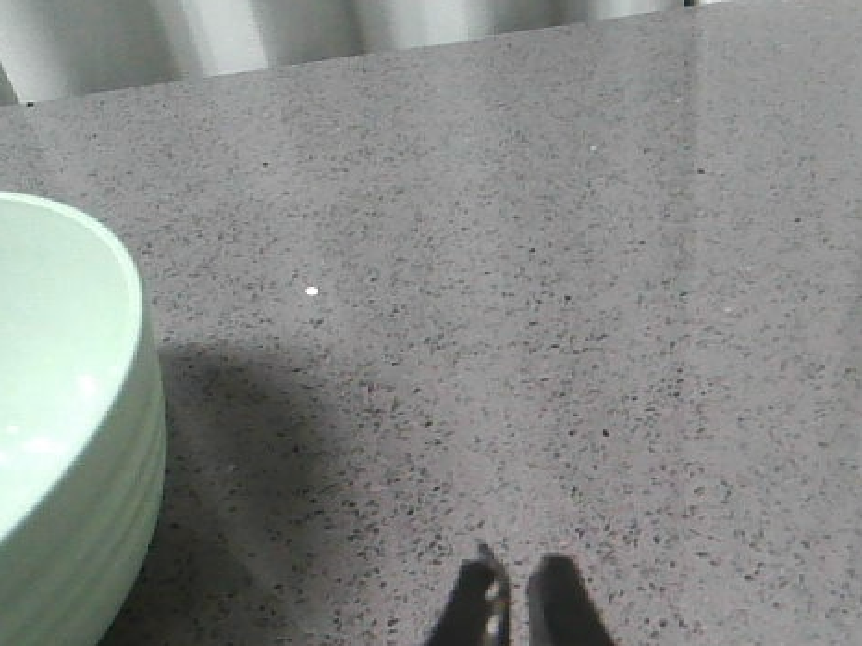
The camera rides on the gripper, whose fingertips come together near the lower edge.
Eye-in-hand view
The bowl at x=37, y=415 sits 0.31 m from the camera.
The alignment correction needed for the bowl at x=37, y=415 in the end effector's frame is 0.16 m left and 0.05 m down.
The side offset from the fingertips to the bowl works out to 0.16 m left.
